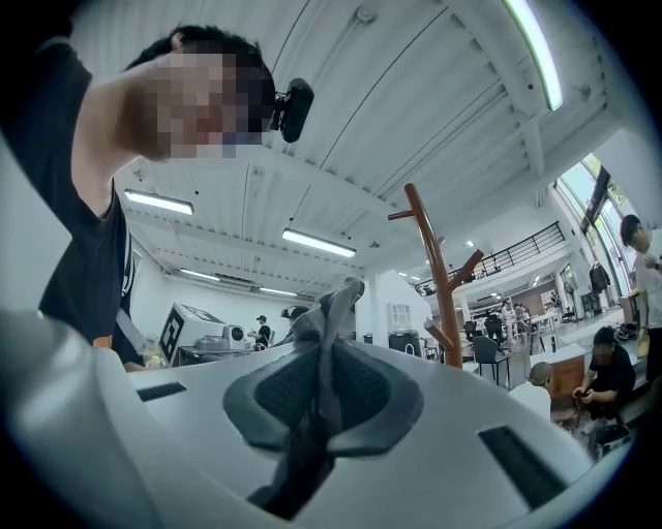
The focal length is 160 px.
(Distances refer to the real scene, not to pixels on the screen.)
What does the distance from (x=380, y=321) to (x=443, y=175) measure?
9.394 ft

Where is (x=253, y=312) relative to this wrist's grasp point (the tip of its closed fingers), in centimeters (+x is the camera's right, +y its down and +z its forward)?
(-224.4, 143.4, 415.5)

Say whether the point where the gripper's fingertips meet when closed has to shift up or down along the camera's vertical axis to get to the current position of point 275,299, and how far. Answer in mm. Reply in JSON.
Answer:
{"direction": "down", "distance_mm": 1085}

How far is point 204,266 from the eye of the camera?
370.1 cm

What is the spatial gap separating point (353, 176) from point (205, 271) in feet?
15.188

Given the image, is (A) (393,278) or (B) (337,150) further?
(A) (393,278)

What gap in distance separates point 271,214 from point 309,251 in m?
1.233

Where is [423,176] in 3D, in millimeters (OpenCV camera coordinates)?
(1108, -1024, 1556)

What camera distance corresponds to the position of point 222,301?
4.033 metres

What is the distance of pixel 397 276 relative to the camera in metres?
4.148

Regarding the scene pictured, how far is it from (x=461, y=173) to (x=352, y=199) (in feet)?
4.673

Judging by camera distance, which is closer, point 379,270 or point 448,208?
point 448,208

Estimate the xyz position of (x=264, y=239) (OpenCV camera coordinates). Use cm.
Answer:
(-125.2, -44.5, 284.2)

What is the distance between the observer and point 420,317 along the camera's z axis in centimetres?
463.1

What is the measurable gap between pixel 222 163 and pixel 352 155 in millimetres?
1451

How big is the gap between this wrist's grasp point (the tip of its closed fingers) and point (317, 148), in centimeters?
173.6

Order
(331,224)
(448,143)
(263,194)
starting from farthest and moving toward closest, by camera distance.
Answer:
1. (331,224)
2. (263,194)
3. (448,143)

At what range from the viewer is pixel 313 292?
446.2cm

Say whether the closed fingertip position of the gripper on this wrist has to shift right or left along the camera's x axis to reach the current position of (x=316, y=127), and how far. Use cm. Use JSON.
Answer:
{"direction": "left", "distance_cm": 12.0}

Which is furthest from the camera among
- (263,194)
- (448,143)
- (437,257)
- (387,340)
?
(387,340)

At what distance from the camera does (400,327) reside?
4.050 meters

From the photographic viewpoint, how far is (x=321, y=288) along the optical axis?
4414mm

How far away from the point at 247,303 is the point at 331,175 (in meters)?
4.256

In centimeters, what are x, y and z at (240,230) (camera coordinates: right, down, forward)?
(-161.3, -57.1, 257.6)

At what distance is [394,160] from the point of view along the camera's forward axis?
4.711ft

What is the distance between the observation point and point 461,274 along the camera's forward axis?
9.85 inches

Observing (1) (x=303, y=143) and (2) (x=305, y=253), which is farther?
(2) (x=305, y=253)
